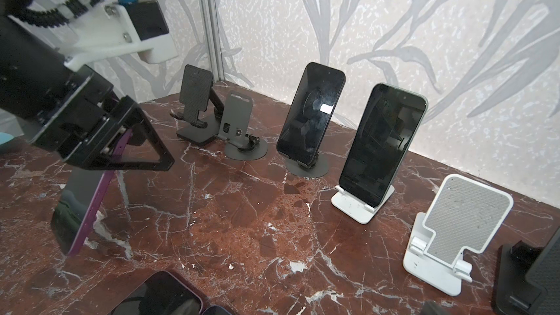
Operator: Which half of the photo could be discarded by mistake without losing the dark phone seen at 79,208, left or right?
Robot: Right.
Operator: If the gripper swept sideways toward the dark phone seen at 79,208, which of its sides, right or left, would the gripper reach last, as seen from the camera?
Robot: Left.
